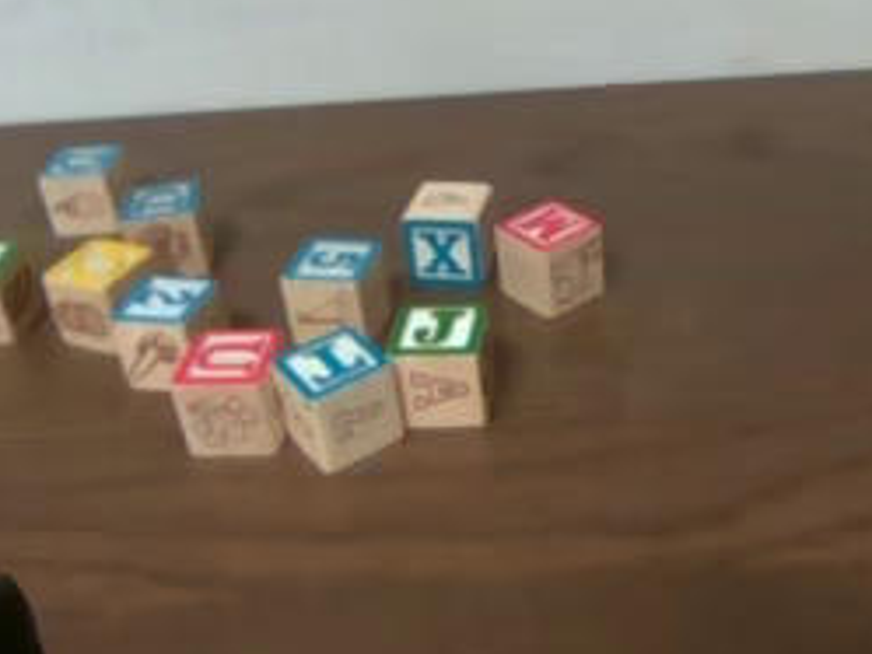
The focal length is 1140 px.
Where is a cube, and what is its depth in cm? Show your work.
Pixel: (222, 382)
Edges: (226, 330), (231, 452)
Size in the image = sqrt((231 - 226)^2 + (452 - 330)^2) = 122 px
True size ≈ 4.0 cm
Distance from the camera = focal length * true size / size in the image = 1140 * 4.0 / 122 = 37.4 cm
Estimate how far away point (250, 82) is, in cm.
61.3
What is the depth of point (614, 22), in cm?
60.3
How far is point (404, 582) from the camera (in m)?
0.323
